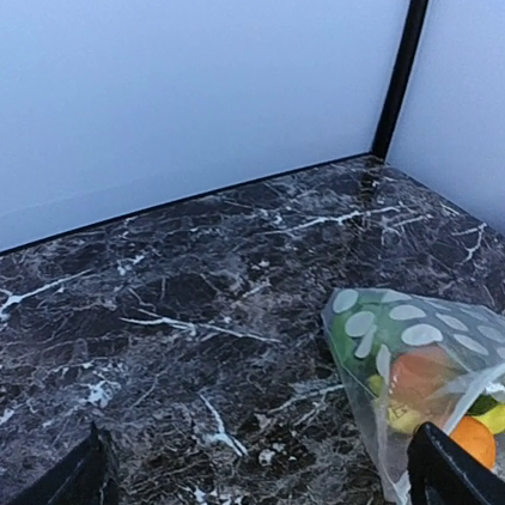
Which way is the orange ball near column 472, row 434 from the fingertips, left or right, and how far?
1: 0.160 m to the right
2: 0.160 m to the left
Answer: 1
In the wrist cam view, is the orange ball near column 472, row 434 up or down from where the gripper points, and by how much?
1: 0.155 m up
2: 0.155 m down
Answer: 2
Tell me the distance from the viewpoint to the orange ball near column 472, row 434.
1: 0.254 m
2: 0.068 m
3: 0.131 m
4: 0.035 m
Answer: 1
